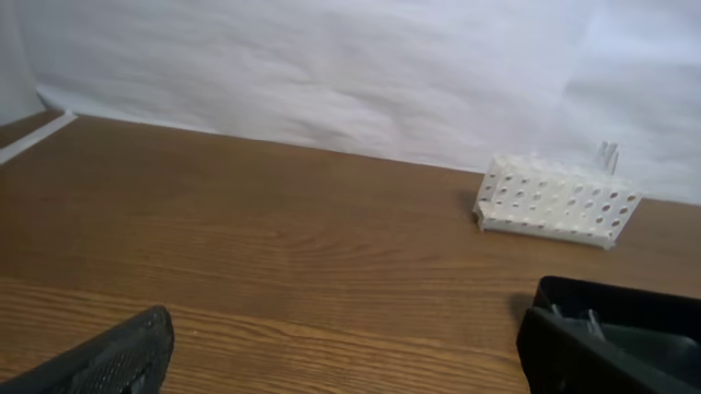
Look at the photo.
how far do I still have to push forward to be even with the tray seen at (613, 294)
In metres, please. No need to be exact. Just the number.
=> 0.20
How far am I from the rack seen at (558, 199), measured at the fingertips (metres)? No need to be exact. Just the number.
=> 0.45
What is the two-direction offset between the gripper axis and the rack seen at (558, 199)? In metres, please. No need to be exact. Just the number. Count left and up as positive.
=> [-0.25, -0.13]
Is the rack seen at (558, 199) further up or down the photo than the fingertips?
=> up
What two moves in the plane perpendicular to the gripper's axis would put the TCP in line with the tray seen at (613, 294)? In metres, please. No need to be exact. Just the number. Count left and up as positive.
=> [-0.24, -0.16]
